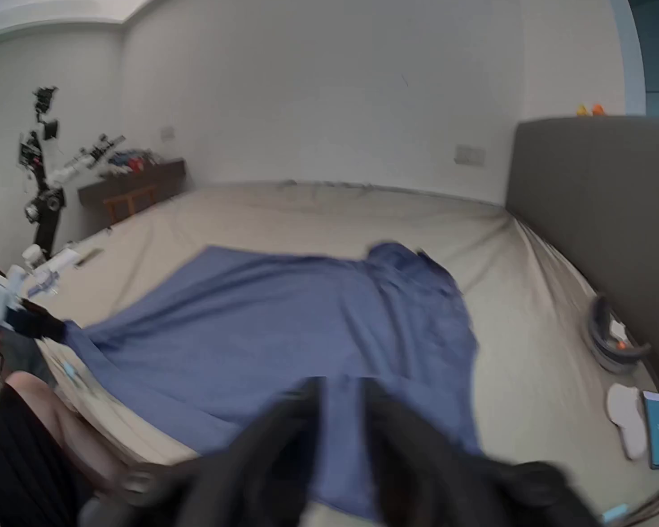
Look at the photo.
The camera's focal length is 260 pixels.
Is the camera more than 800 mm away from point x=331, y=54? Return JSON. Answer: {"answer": true}
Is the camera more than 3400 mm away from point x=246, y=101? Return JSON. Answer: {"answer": false}
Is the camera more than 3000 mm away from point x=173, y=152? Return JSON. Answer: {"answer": false}
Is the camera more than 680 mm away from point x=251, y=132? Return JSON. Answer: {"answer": true}
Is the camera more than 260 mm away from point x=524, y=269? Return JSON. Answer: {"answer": true}
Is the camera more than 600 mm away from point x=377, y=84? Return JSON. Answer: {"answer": true}
